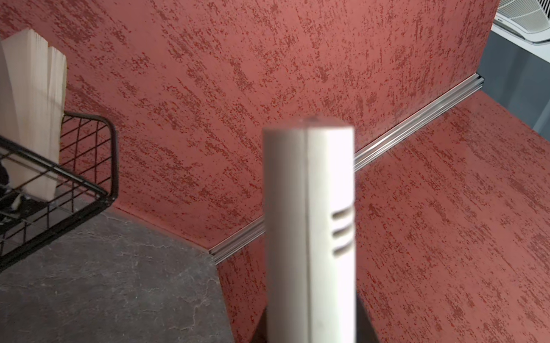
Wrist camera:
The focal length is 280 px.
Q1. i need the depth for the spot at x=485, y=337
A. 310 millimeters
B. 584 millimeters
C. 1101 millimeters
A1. B

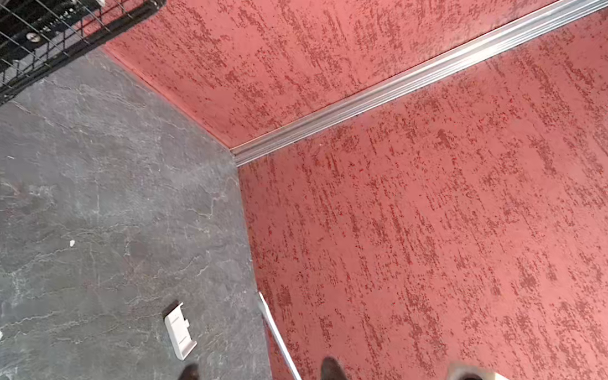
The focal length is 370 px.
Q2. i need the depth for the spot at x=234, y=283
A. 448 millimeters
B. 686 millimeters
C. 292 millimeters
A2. B

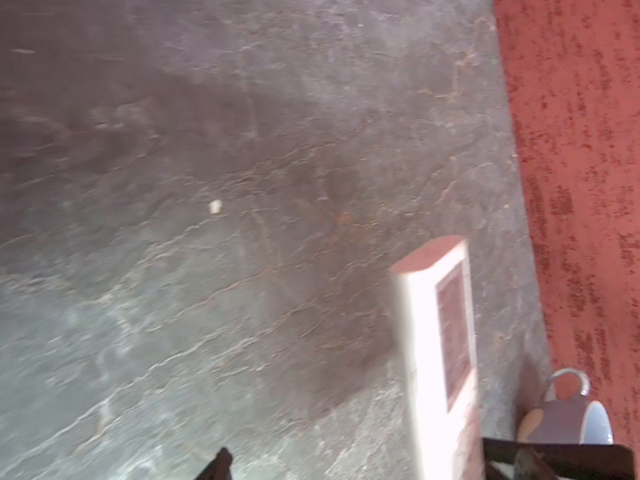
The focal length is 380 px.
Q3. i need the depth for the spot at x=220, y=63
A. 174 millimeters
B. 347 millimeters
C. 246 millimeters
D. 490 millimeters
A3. C

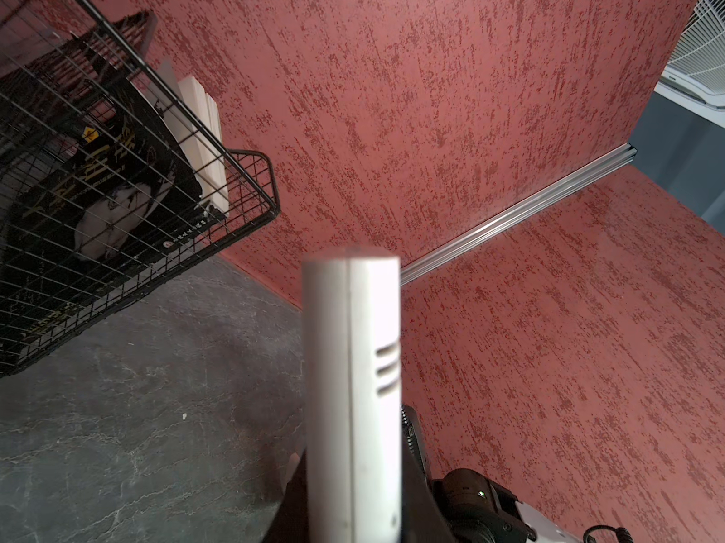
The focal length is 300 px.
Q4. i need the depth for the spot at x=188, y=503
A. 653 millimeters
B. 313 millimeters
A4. B

